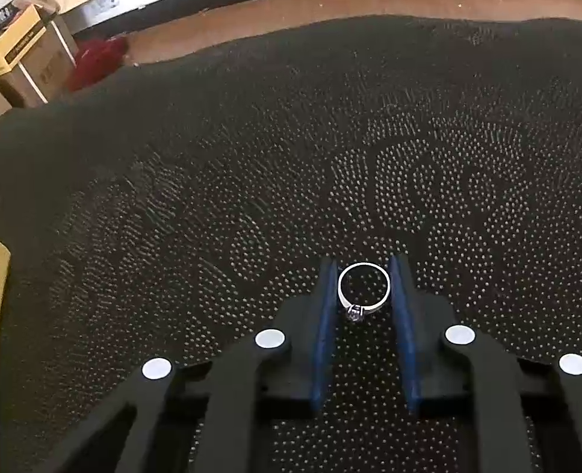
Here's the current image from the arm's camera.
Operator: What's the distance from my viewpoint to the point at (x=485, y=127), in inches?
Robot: 6.0 inches.
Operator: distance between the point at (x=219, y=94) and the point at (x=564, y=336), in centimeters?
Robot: 21.5 centimeters.
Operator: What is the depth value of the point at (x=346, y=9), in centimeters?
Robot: 101.6 centimeters.
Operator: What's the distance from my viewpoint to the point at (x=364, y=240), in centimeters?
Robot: 14.3 centimeters.
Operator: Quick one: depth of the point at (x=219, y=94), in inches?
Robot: 8.2 inches.
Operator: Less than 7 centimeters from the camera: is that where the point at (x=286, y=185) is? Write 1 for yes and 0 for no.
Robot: 0
